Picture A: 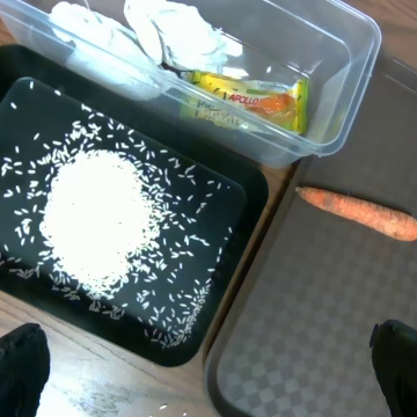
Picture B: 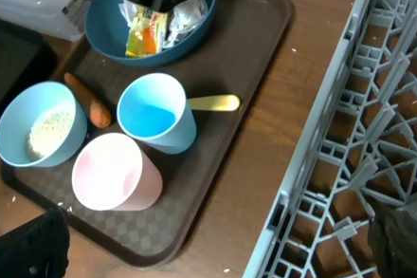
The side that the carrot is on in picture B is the left.
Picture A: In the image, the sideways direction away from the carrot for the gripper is left.
